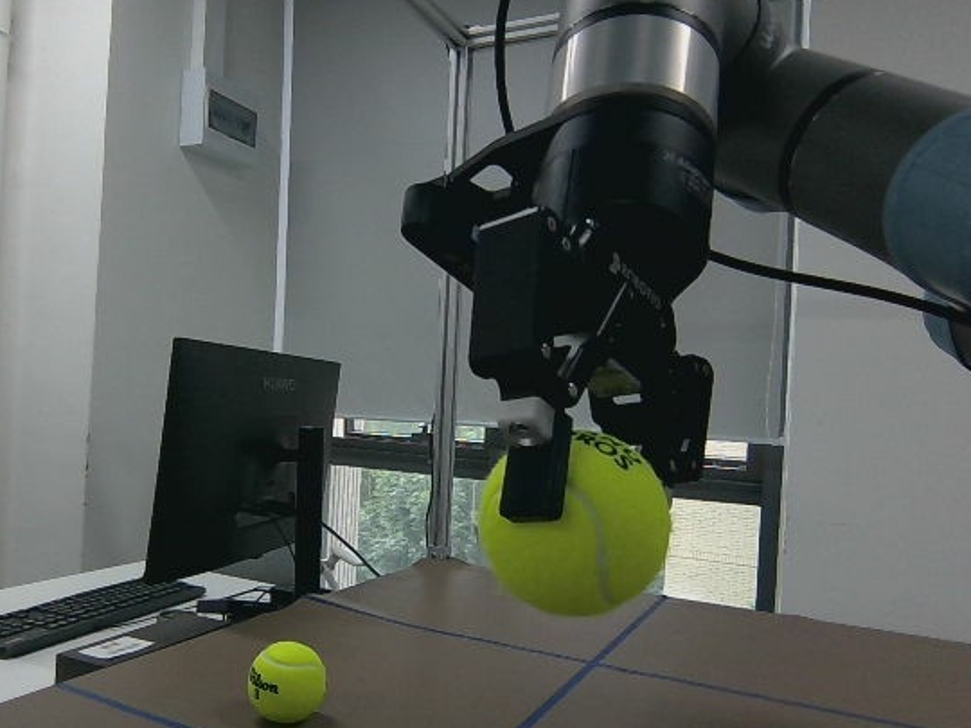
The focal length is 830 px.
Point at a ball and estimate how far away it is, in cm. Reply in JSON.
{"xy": [585, 563], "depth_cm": 28.4}
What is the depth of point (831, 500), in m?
2.30
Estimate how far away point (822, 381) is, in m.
2.31
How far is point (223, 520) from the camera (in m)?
1.19
